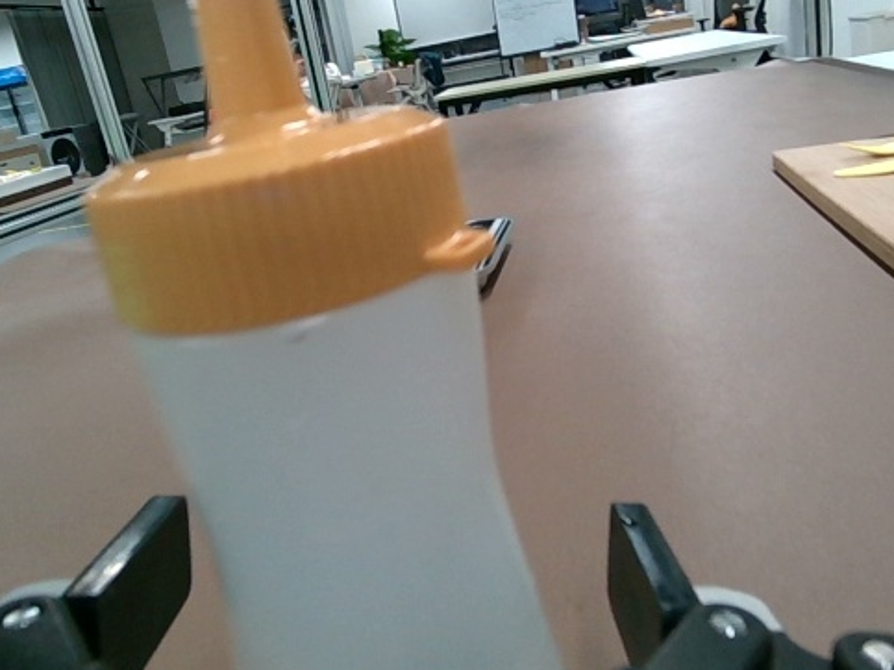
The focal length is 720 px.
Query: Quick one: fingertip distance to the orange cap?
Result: 10cm
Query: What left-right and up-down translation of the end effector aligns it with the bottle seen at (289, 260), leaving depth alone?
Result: left by 1cm, up by 7cm
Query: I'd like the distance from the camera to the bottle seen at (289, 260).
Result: 8cm
